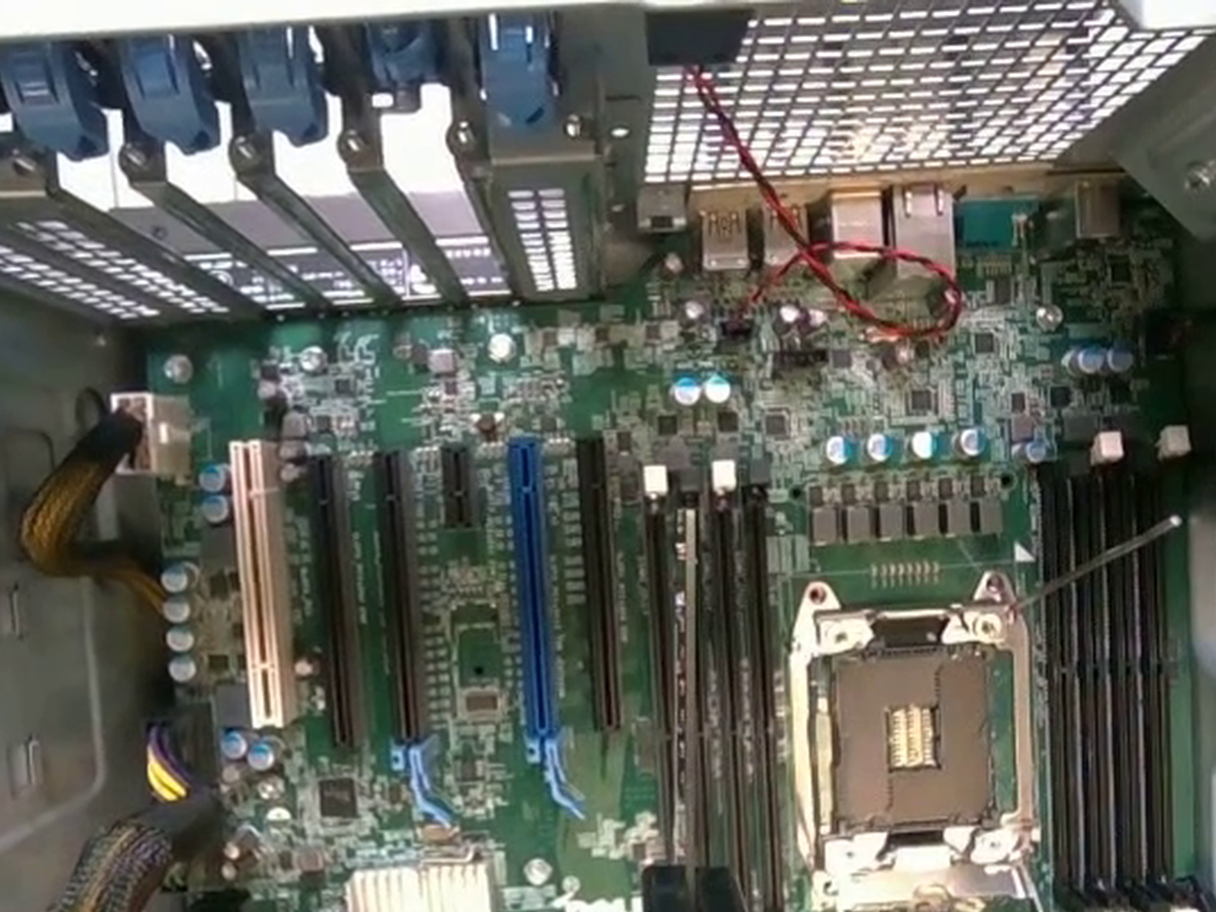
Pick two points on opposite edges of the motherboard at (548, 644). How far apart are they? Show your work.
Actual size ~ 32.0 cm
Edges: (172, 655), (1185, 627)
Size in pixels = sqrt((1185 - 172)**2 + (655 - 627)**2) = 1013 px
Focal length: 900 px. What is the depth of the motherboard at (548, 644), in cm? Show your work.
Depth = focal length * actual size / size in pixels = 900 * 32.0 / 1013 = 28.4 cm
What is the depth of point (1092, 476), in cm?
27.3
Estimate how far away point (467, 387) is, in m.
0.278
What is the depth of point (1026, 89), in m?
0.195
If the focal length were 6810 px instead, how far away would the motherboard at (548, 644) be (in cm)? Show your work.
Depth = focal length * actual size / size in pixels = 6810 * 32.0 / 1013 = 215.1 cm
